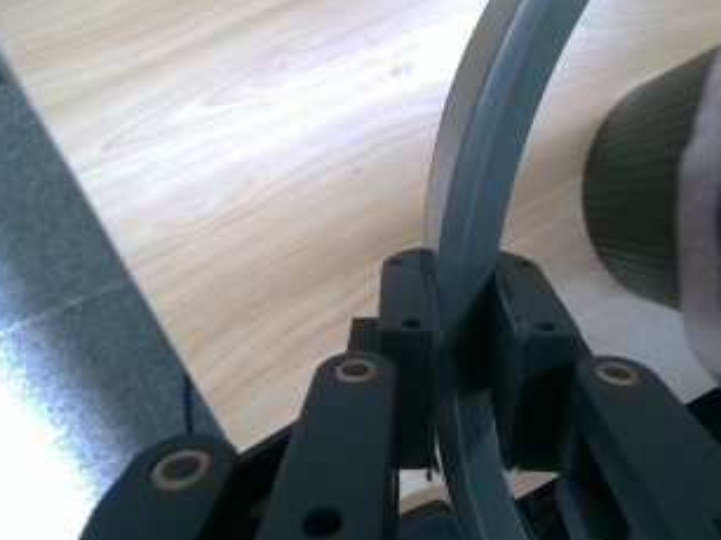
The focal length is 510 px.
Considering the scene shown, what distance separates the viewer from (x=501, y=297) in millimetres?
88

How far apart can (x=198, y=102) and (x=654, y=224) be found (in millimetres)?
321

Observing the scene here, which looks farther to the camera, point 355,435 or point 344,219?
point 344,219

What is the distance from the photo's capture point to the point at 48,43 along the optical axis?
0.368 meters

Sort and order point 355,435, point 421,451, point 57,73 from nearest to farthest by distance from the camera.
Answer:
point 355,435 → point 421,451 → point 57,73

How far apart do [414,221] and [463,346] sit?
30.6 centimetres

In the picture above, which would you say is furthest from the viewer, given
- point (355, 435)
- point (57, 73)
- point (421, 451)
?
point (57, 73)

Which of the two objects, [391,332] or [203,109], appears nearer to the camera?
[391,332]

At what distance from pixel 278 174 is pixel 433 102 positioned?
129 mm

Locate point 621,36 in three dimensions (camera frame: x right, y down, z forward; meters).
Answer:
(0.207, -0.186, 0.385)

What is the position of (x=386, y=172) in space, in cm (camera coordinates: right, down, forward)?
(2.1, -7.4, 38.9)

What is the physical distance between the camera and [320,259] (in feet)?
1.293

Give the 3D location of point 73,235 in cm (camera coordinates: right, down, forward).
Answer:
(-52.3, -6.2, 99.0)

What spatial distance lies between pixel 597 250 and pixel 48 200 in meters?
0.961

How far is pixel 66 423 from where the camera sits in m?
1.024

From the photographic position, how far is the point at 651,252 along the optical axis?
0.317 meters

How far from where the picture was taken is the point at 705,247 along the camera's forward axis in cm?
22.9

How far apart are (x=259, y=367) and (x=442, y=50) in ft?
0.914

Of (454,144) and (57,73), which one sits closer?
(454,144)

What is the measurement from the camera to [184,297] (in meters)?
0.392

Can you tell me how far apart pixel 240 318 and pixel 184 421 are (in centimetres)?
73.8

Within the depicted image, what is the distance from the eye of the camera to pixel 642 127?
0.323 meters

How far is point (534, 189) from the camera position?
0.396 m
